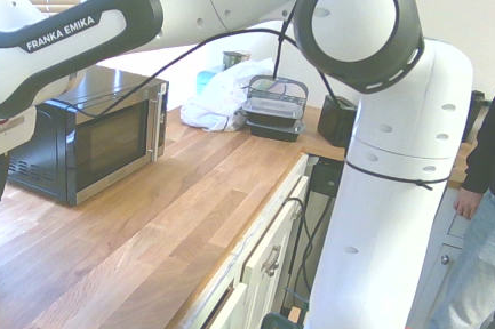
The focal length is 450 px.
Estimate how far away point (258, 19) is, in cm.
48.8
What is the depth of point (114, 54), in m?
0.481
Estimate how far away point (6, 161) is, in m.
0.751
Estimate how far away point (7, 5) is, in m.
0.573
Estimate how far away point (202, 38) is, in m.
0.506
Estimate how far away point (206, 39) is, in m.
0.512
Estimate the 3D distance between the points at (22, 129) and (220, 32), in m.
0.403
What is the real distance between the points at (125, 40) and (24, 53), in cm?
11.3
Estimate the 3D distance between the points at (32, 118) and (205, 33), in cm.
38.6
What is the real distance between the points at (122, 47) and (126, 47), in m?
0.004
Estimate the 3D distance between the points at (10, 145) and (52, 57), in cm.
29.5
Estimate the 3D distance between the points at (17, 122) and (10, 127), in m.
0.019
